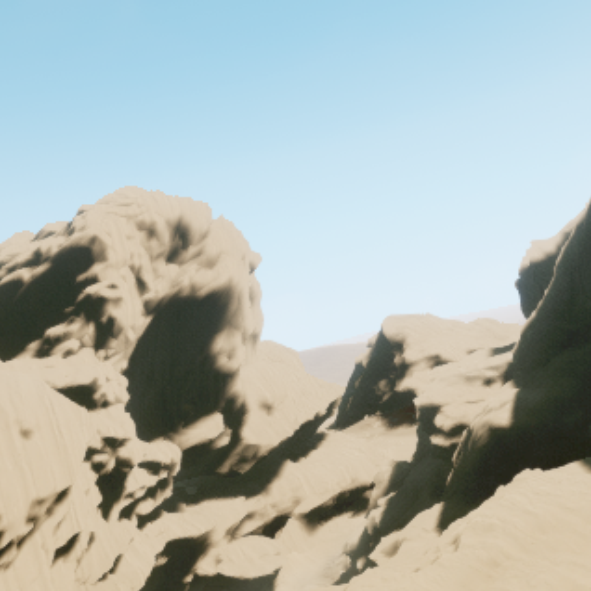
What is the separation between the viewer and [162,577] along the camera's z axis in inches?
2595

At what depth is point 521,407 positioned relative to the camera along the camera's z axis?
45.6 meters

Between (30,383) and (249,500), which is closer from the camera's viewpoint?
(30,383)

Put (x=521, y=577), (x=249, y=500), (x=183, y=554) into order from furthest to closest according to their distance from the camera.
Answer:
(x=249, y=500), (x=183, y=554), (x=521, y=577)

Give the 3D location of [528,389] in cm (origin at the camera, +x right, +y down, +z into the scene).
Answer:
(1932, 765, 4789)

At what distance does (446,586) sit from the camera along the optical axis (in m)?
28.2

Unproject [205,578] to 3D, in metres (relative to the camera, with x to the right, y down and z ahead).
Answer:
(-9.79, 31.78, 70.11)

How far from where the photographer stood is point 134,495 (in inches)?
2443

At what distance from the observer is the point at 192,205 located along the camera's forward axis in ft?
242

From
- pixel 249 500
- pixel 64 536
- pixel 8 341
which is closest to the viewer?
pixel 64 536

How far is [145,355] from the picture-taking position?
6880 centimetres

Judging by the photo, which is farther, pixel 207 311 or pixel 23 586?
pixel 207 311

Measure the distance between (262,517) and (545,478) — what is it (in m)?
50.5

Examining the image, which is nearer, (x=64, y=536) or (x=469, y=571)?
(x=469, y=571)

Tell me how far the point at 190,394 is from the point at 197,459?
28.5 feet

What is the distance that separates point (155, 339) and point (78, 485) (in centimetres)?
2171

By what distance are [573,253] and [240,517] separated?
49.9m

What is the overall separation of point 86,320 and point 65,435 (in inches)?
592

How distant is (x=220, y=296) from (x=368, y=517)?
3025 centimetres

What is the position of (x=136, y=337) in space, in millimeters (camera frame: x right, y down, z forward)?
(-16771, 4318, 66066)

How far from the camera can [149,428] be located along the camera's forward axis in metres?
71.7

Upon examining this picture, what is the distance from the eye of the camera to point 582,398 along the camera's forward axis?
1716 inches

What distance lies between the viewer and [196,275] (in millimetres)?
69849
